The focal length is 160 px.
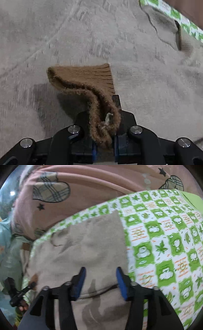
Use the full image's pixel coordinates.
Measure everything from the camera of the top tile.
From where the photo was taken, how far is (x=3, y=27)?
0.126 metres

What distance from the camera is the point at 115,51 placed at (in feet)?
0.591

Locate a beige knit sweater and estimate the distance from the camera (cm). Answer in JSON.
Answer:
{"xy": [18, 30], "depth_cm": 13.3}

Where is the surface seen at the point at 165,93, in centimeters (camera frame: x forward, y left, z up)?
(19.7, -8.5, -1.7)

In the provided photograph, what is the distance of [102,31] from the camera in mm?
183

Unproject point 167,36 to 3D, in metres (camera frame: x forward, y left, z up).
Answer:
(0.253, -0.118, 0.079)

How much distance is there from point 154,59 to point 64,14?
13.3 cm

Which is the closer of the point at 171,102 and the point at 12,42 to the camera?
the point at 12,42

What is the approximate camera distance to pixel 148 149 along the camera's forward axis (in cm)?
7.1

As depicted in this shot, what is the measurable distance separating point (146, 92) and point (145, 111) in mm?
24

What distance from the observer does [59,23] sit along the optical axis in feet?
0.513

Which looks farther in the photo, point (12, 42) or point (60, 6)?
point (60, 6)

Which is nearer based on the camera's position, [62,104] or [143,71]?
[62,104]

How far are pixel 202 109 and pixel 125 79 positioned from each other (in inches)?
6.94

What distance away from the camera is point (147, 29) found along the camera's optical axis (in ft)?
0.751

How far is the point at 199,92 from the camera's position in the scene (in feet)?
0.814

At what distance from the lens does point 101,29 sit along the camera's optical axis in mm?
183

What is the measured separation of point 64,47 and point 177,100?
0.556 feet
